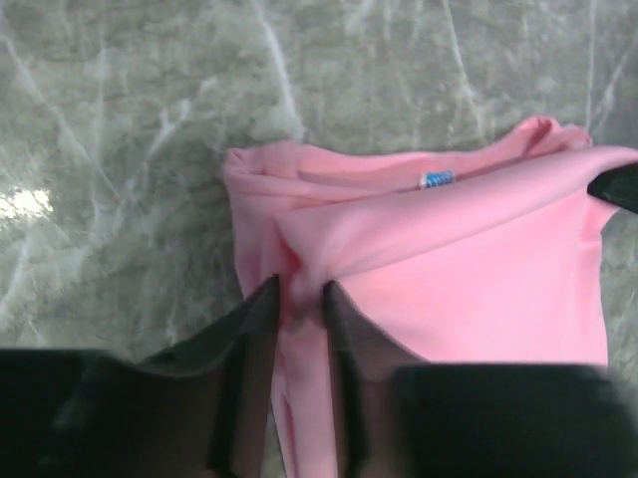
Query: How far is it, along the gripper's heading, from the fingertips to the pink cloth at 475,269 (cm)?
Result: Something like 3.8 centimetres.
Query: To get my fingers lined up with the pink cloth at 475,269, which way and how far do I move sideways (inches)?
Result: It comes to 3.4 inches right.
